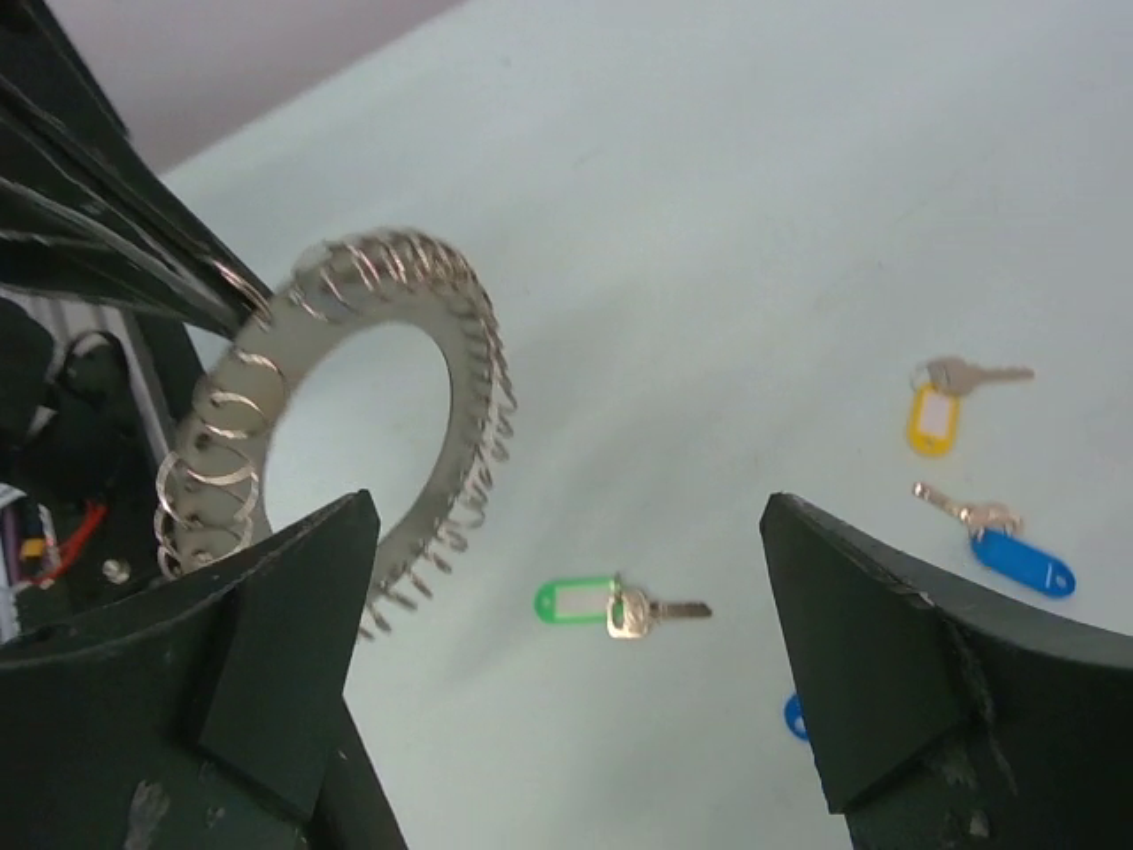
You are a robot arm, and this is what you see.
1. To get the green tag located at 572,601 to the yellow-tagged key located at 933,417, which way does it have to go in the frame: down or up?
up
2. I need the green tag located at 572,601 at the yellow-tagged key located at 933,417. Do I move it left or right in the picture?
right
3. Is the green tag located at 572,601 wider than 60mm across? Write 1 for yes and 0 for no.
0
